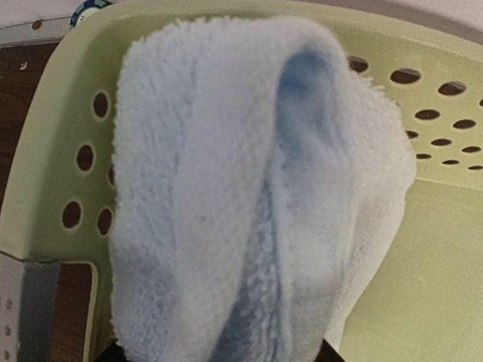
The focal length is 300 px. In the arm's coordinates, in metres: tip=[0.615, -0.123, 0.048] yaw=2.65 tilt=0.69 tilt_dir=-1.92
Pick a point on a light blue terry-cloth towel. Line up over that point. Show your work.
Light blue terry-cloth towel: pixel (265, 165)
Where the gripper would land: (219, 341)
Offset right in the picture: about 0.014 m
Offset up in the picture: about 0.045 m
Picture right, in the arm's axes = (cos(yaw), sin(yaw)) = (cos(2.65), sin(2.65)) = (-0.882, 0.472)
Picture up, in the arm's axes = (-sin(yaw), cos(yaw)) = (-0.472, -0.882)
Move = offset right * picture right + offset up * picture up = 0.014 * (-0.882, 0.472) + 0.045 * (-0.472, -0.882) = (-0.034, -0.033) m
Goal = tip + move = (0.615, -0.123) + (-0.034, -0.033) = (0.581, -0.156) m
Length of the move = sqrt((-0.034)^2 + (-0.033)^2) = 0.047 m
Lined up before moving (within 0.02 m)? 0.047 >= 0.02, so no
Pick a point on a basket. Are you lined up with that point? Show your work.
Basket: pixel (421, 328)
Where the gripper would land: (219, 341)
Offset right in the picture: about 0.091 m
Offset up in the picture: about -0.008 m (as if seen from straight overhead; perspective puts the point's pixel above the landing spot)
Picture right, in the arm's axes = (cos(yaw), sin(yaw)) = (cos(2.65), sin(2.65)) = (-0.882, 0.472)
Picture up, in the arm's axes = (-sin(yaw), cos(yaw)) = (-0.472, -0.882)
Move = offset right * picture right + offset up * picture up = 0.091 * (-0.882, 0.472) + (-0.008) * (-0.472, -0.882) = (-0.076, 0.050) m
Goal = tip + move = (0.615, -0.123) + (-0.076, 0.050) = (0.539, -0.073) m
Length of the move = sqrt((-0.076)^2 + 0.050^2) = 0.091 m
Lined up (within 0.02 m)? 0.091 >= 0.02, so no
